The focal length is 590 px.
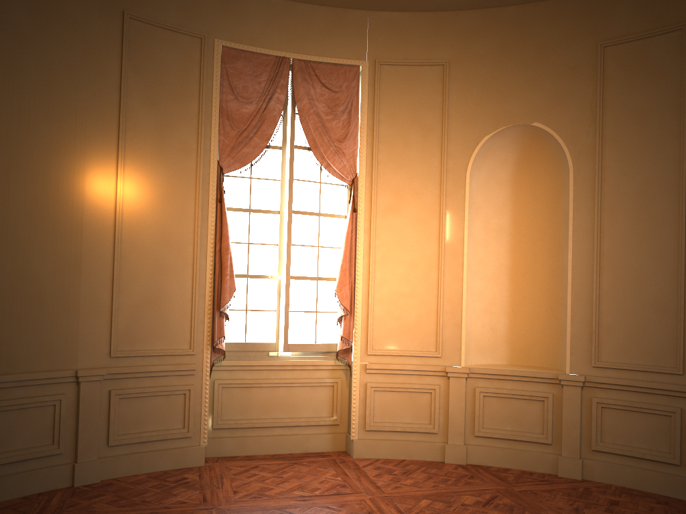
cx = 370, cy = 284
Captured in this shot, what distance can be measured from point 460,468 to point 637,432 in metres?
1.52

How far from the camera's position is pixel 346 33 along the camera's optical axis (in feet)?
18.6

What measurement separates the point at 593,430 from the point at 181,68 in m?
4.70

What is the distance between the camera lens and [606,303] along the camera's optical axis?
507 cm

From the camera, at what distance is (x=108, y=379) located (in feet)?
15.6

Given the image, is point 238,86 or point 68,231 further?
point 238,86

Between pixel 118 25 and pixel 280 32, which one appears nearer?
pixel 118 25

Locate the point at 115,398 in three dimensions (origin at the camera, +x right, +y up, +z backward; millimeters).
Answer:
(-2049, -918, -4776)

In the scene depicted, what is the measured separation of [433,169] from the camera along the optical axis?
5.64m

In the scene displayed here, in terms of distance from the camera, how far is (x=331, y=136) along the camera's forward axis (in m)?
5.64

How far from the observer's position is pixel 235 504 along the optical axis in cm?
425

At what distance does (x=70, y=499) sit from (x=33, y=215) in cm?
207

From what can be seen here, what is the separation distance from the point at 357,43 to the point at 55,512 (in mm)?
4641

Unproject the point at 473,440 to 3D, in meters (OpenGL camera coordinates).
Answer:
(0.96, -1.44, -5.50)

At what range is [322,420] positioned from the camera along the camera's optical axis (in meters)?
5.77

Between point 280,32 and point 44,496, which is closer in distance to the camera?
point 44,496

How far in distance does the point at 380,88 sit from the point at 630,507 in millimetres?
4174

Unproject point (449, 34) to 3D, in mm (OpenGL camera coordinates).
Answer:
(749, 2381, -5654)

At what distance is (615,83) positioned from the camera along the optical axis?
509cm

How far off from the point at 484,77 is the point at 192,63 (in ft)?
8.70

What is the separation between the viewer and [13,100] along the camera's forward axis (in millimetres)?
4231

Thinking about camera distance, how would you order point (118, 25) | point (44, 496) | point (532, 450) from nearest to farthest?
point (44, 496), point (118, 25), point (532, 450)

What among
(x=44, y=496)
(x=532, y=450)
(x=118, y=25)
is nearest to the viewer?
(x=44, y=496)
